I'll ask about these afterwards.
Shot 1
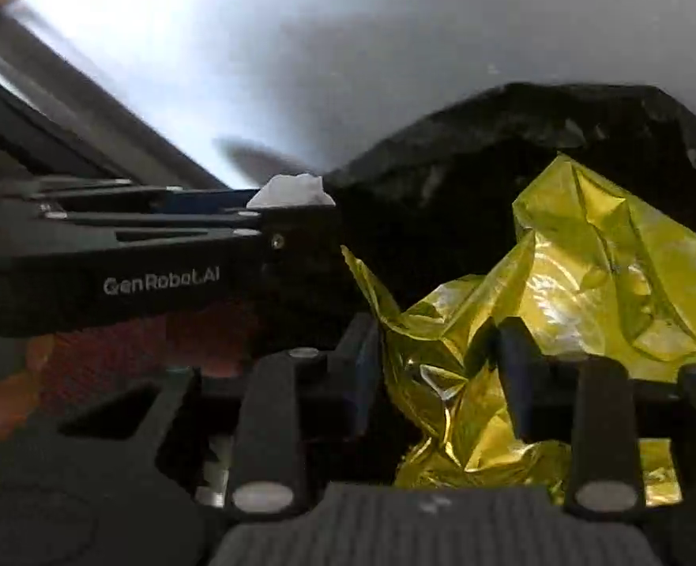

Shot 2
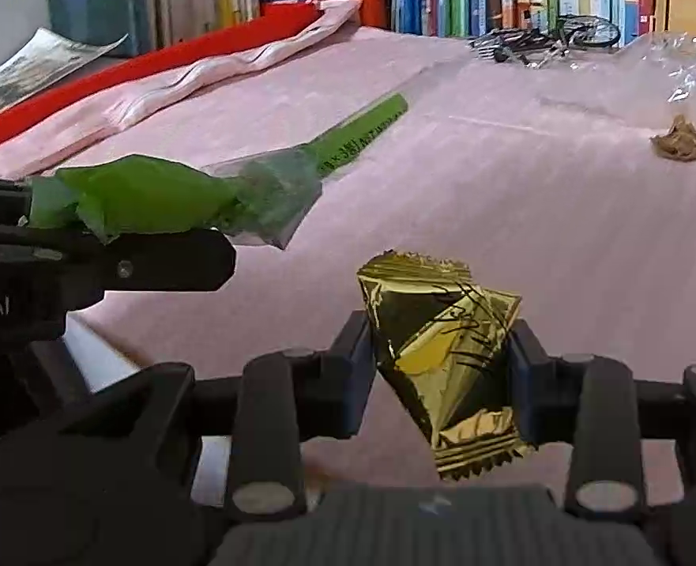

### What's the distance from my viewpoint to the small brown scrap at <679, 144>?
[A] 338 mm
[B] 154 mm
[A]

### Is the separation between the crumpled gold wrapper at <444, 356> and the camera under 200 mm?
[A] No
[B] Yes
[B]

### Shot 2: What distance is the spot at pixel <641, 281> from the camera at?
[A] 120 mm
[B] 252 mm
[B]

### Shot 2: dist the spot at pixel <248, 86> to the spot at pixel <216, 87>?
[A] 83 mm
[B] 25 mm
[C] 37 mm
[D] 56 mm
[C]

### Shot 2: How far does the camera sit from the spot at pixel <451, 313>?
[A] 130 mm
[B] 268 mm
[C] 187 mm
[A]

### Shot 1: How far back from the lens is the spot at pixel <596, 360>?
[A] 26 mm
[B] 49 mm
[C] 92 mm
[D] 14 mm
[C]

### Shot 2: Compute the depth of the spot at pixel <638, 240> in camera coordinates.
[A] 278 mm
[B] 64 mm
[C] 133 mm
[A]

